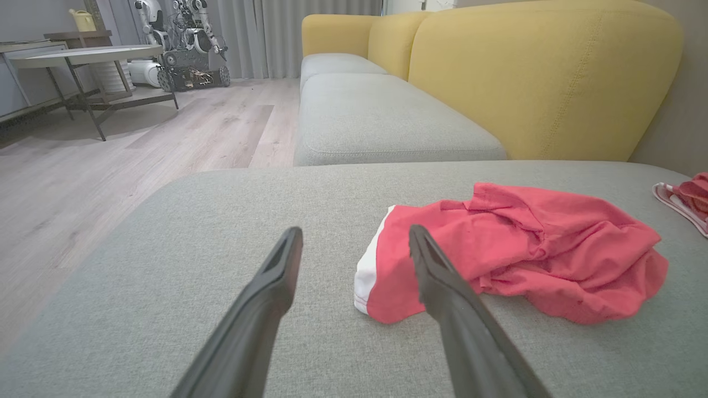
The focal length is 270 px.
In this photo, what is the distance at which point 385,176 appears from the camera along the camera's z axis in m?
0.453

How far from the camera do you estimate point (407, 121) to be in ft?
2.478

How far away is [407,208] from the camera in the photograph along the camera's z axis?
0.301m

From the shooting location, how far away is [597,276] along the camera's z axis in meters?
0.237

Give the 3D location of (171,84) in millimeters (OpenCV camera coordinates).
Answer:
(-1695, -1176, 2442)

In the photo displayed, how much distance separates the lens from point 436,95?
1.204m

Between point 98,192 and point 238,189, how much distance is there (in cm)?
112.5

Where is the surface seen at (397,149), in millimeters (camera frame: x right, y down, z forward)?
(107, -150, 662)

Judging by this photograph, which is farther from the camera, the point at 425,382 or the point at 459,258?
the point at 459,258

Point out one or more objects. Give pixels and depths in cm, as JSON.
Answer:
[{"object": "round table", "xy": [83, 55], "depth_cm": 137.7}]

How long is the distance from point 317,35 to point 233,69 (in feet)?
4.591

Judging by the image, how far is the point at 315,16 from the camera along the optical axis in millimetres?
2543

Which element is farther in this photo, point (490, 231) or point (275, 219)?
point (275, 219)

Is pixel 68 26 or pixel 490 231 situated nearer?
pixel 490 231

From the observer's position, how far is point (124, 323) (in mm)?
228

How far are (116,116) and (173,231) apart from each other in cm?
239.4

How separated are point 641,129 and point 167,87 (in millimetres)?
3431

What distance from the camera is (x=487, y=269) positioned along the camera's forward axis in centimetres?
23.9
